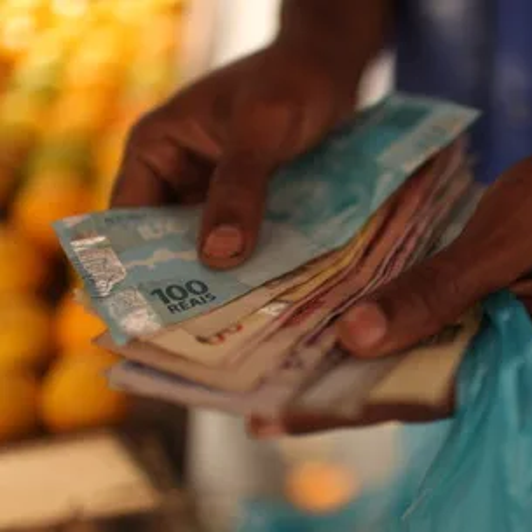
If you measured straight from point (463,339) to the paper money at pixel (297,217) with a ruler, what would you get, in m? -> 0.093
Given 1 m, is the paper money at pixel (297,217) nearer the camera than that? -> yes
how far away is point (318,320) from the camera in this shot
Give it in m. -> 0.352
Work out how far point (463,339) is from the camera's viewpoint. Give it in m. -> 0.351
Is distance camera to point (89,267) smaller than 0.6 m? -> yes
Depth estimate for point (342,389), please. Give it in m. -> 0.320
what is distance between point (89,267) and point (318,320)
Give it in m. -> 0.075
